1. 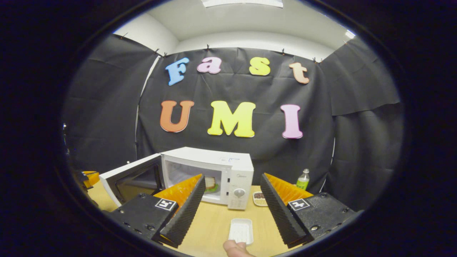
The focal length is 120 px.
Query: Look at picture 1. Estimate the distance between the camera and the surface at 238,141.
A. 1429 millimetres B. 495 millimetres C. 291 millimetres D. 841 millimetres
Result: D
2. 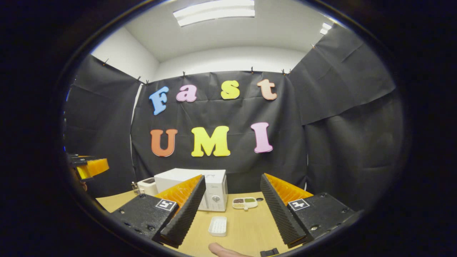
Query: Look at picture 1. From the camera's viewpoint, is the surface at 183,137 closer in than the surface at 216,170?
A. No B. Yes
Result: A
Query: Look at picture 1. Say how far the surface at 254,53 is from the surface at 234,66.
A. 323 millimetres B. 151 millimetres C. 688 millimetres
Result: A
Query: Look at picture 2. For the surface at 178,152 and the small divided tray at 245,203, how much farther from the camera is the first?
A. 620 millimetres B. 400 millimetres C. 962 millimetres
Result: B
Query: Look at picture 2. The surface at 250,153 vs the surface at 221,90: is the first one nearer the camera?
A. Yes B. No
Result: A
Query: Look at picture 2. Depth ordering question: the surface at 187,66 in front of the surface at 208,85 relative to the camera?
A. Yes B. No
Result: B
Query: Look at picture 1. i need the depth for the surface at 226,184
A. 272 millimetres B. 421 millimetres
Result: B
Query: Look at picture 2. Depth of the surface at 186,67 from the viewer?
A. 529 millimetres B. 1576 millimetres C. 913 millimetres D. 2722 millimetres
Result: B
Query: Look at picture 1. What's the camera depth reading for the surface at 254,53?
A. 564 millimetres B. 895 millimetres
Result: B
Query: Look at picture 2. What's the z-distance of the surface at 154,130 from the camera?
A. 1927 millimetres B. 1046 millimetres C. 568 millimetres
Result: B
